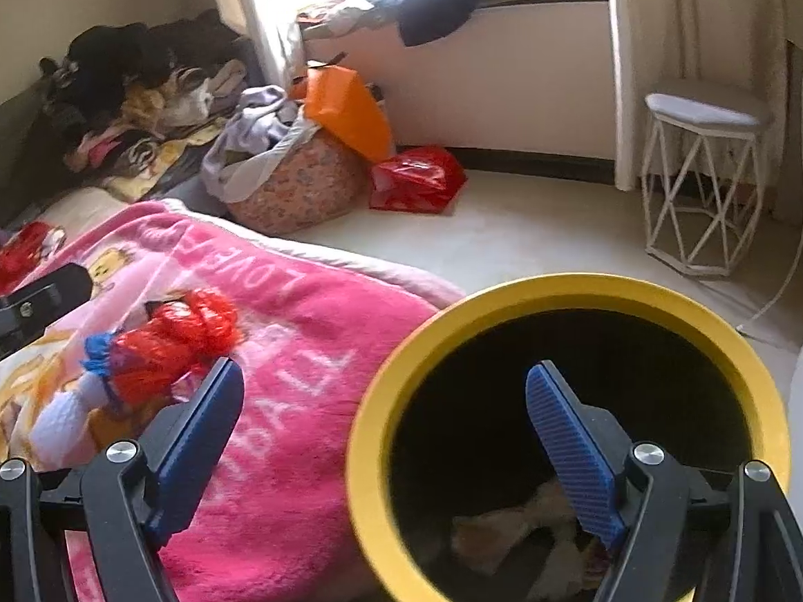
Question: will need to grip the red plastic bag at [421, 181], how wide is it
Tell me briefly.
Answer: Somewhere near 0.36m.

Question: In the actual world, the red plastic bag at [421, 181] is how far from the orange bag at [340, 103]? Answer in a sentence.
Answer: I get 0.42m.

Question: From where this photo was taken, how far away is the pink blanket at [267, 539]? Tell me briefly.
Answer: Approximately 0.23m.

